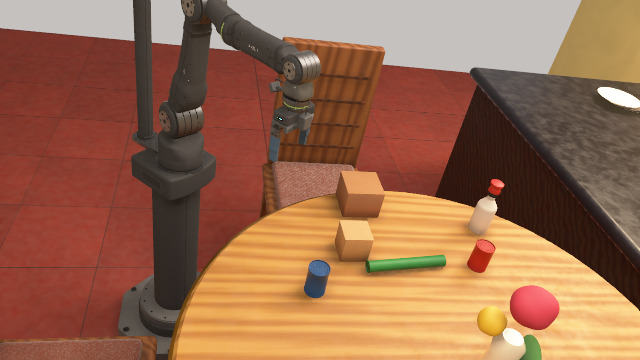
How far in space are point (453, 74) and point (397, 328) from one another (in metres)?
4.101

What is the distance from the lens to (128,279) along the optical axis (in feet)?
7.952

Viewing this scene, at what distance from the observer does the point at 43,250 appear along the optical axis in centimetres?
247.7

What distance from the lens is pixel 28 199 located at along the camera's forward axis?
8.971ft

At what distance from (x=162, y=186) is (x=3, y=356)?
2.148 ft

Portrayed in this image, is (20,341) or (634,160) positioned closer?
(20,341)

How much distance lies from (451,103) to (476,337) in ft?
11.096

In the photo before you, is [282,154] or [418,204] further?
[282,154]

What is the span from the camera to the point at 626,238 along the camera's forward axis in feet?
5.894

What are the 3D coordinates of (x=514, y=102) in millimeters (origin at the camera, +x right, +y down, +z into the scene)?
(951, -379, 2558)

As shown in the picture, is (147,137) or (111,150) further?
(111,150)

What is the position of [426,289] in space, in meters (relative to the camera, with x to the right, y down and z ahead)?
(0.319, 0.328, 1.566)

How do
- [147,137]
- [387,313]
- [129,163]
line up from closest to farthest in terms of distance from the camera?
1. [387,313]
2. [147,137]
3. [129,163]

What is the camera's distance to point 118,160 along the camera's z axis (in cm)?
312.7

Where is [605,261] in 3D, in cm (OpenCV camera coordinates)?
(105.4, 30.1, 193.1)

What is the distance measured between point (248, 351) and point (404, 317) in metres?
0.449

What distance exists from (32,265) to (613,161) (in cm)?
261.6

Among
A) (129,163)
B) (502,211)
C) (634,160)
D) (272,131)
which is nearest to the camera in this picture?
(272,131)

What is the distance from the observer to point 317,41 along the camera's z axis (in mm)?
2170

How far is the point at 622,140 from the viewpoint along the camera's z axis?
241.7 centimetres

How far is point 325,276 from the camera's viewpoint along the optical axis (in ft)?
4.669

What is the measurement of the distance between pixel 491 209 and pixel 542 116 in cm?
95.5

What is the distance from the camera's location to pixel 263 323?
1.367m
